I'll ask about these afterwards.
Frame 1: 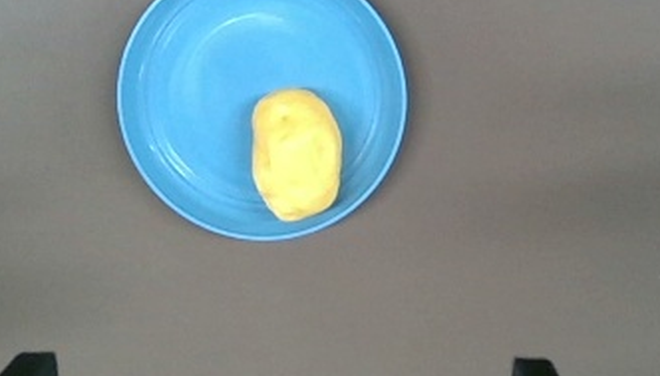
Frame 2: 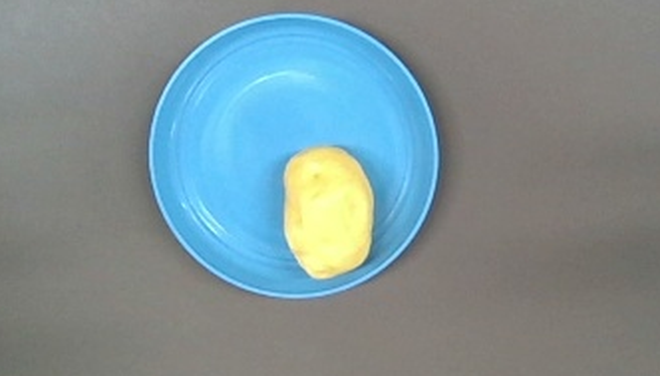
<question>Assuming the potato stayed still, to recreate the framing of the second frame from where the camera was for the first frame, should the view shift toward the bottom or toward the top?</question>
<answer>toward the top</answer>
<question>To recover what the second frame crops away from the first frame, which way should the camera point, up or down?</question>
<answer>down</answer>
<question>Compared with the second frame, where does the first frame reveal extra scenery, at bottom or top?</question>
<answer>bottom</answer>
